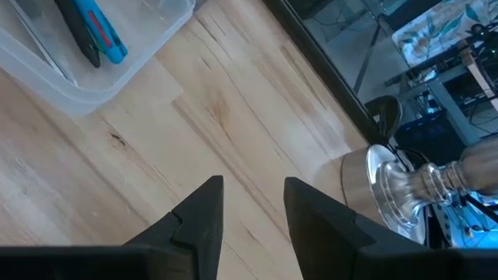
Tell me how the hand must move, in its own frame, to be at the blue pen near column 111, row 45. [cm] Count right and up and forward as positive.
(-8.6, 4.6, 9.8)
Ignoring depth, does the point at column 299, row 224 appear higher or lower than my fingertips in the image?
Lower.
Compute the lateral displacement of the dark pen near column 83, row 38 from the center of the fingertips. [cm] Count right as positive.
-10.3
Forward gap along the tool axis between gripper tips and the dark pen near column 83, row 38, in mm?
96
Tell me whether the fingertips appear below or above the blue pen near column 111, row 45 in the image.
Below.
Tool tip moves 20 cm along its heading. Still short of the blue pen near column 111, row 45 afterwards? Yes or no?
No.
